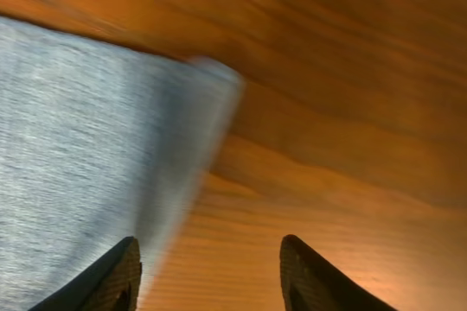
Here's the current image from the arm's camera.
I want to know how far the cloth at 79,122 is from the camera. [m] 0.111
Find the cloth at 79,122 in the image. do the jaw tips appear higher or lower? lower
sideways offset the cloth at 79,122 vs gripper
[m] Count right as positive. -0.050
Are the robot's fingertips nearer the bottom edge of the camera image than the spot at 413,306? no
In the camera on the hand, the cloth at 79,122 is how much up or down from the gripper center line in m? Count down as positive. -0.037
